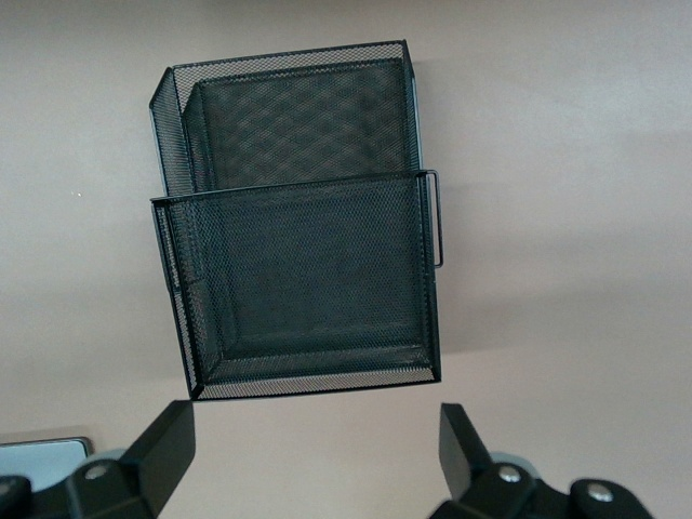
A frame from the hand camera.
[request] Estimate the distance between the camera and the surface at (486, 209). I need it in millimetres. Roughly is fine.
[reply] It's about 514 millimeters away.
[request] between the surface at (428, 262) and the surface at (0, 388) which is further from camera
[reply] the surface at (0, 388)
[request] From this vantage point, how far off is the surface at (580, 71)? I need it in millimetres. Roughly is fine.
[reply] Close to 481 millimeters.
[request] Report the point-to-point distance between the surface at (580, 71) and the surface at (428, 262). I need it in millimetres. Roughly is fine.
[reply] Best guess: 307 millimeters.
